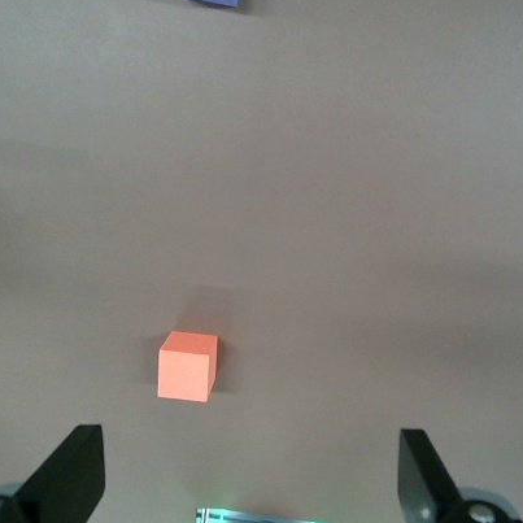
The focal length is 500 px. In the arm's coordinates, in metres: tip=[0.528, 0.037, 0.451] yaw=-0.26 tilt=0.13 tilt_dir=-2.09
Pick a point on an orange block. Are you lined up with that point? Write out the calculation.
Orange block: at (186, 353)
Spot straight below the gripper: (287, 215)
Error right in the picture ≈ -0.120 m
Error up in the picture ≈ -0.155 m
Picture right, in the arm's axes = (cos(yaw), sin(yaw)) = (cos(-0.26), sin(-0.26)) = (0.966, -0.257)
Picture up, in the arm's axes = (-sin(yaw), cos(yaw)) = (0.257, 0.966)
Move = error right * picture right + error up * picture up = -0.120 * (0.966, -0.257) + (-0.155) * (0.257, 0.966) = (-0.156, -0.119) m
New position = tip + move = (0.528, 0.037) + (-0.156, -0.119) = (0.372, -0.082) m
Length of the move = sqrt((-0.156)^2 + (-0.119)^2) = 0.196 m
Lined up (within 0.02 m)? 0.196 >= 0.02, so no
